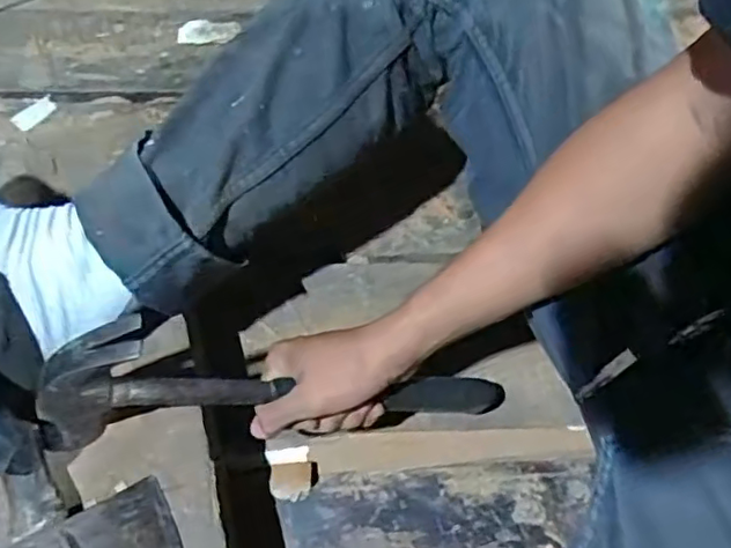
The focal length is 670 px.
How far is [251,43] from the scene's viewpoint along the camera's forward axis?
1.544 ft

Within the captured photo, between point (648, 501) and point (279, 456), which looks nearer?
point (648, 501)

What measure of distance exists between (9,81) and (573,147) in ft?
1.997

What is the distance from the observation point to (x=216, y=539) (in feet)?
1.442

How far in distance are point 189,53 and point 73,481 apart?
47.7 centimetres

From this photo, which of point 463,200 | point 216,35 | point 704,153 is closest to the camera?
point 704,153

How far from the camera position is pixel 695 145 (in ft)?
1.116

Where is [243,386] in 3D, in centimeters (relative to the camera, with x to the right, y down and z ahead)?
(-8.3, 7.7, 45.7)

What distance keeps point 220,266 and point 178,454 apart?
0.132 m

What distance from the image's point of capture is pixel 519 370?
58.9 centimetres

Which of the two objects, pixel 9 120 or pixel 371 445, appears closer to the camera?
pixel 371 445

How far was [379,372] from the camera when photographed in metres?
0.441

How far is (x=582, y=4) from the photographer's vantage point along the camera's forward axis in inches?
17.36

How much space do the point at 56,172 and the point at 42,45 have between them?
0.174m

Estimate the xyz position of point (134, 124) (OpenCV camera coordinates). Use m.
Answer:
(-0.241, -0.156, 0.702)

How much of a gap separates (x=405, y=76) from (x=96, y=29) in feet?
1.493

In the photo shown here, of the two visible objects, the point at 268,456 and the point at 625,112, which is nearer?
the point at 625,112

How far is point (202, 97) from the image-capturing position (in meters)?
0.463

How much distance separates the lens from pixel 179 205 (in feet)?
1.451

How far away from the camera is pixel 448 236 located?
653 mm

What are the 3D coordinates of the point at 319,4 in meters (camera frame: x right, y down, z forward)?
(-0.032, -0.189, 0.471)

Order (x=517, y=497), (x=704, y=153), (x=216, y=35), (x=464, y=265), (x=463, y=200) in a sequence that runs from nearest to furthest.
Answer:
(x=704, y=153) → (x=464, y=265) → (x=517, y=497) → (x=463, y=200) → (x=216, y=35)

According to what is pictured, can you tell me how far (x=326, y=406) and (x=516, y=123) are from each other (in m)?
0.227
